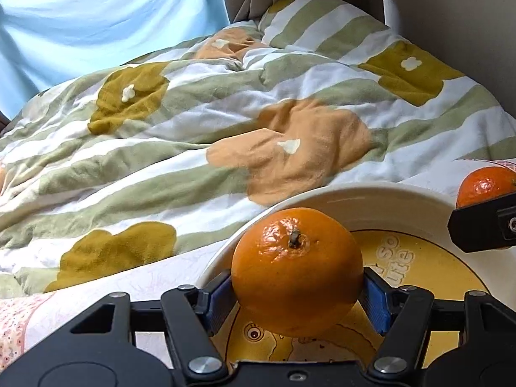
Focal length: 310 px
Assess: is the orange at [297, 271] narrow enough for a finger spread of 90 mm?
=> yes
Across the image, toward the cream ceramic plate at [397, 223], which way does the orange at [297, 271] need to go? Left or right?
=> right
Is the cream ceramic plate at [397, 223] at a larger or smaller distance from the camera than the orange at [297, 271]? Say farther or closer.
=> farther
